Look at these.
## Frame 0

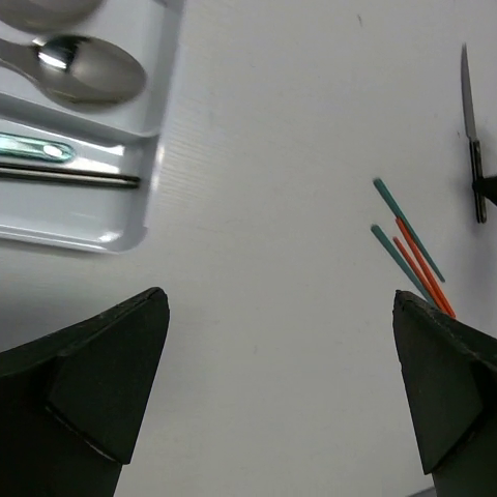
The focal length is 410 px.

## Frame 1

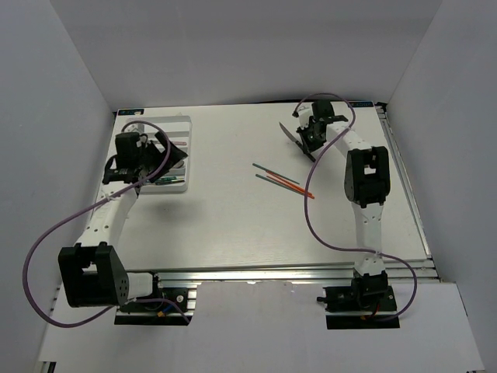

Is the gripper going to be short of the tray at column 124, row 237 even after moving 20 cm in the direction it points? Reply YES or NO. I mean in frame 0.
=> NO
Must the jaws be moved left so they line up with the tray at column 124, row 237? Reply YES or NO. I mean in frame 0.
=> YES
